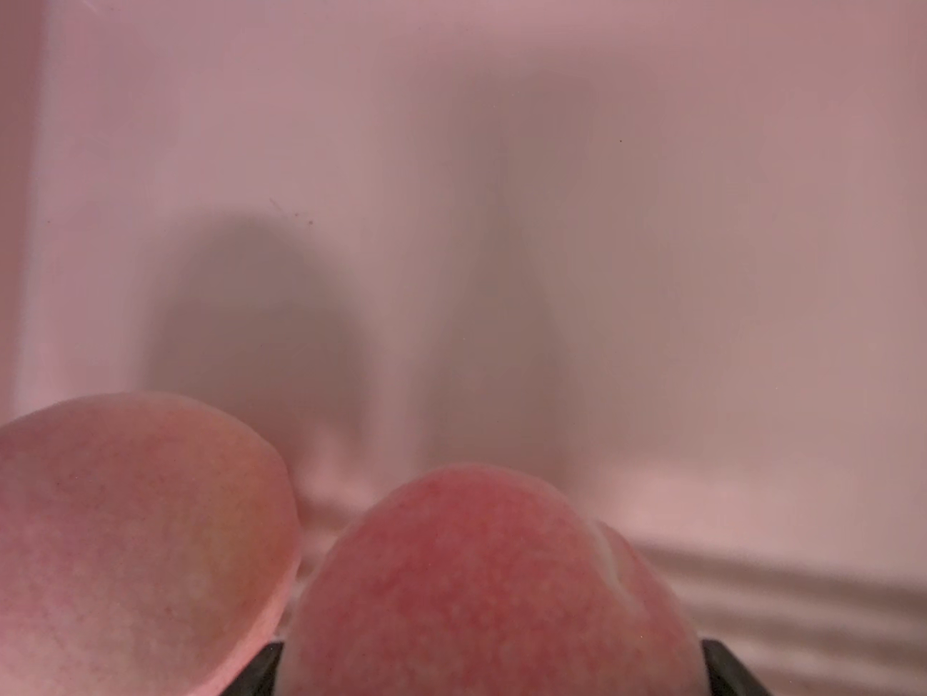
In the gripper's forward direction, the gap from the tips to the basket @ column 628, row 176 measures 0.092m.
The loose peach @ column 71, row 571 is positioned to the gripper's left.
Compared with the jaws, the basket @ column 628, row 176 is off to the right.
